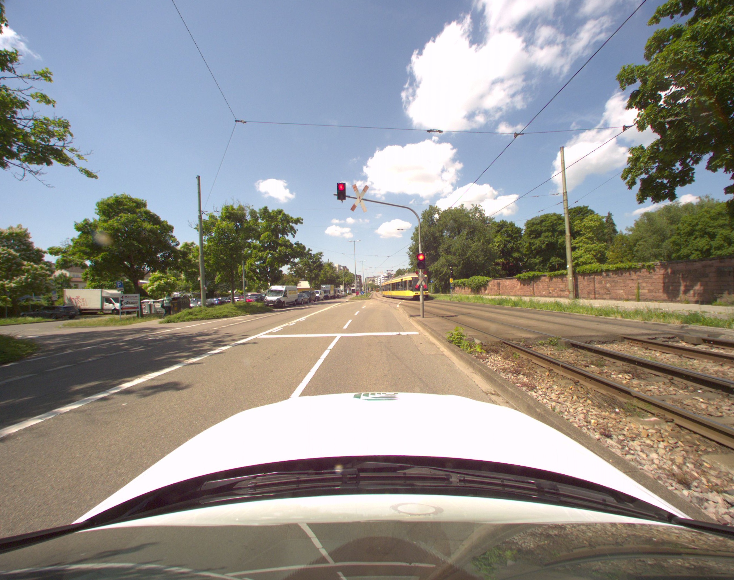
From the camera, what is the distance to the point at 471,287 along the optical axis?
40.0 m

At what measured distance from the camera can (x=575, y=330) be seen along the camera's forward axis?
25.9ft

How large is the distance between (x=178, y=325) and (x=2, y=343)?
706 centimetres

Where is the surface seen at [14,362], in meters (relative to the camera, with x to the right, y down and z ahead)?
(-10.06, 2.06, 7.74)

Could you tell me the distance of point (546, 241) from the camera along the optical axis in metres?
74.1

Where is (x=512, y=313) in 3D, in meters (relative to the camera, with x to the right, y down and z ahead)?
(6.70, 1.20, 13.15)

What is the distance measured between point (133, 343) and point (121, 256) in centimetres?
1729

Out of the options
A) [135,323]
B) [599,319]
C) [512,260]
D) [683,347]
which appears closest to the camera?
[683,347]

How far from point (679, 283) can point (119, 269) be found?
34.2 meters

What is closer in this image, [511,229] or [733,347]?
[733,347]

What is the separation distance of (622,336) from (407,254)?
55405 mm

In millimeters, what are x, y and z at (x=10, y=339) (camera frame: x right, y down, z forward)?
(-11769, 1630, 8946)

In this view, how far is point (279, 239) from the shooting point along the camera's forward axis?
3454cm

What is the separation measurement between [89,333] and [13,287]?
2234 cm

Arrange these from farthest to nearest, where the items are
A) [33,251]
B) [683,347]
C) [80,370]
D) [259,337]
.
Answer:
1. [33,251]
2. [259,337]
3. [80,370]
4. [683,347]

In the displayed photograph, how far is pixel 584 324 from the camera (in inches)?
351

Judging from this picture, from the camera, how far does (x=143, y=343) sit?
9.37m

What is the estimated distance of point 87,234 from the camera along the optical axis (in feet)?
65.3

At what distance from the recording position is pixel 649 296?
573 inches

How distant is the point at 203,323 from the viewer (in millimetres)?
16141

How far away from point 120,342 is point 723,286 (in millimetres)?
23890

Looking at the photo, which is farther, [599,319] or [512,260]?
[512,260]

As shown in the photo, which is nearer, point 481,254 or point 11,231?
point 11,231
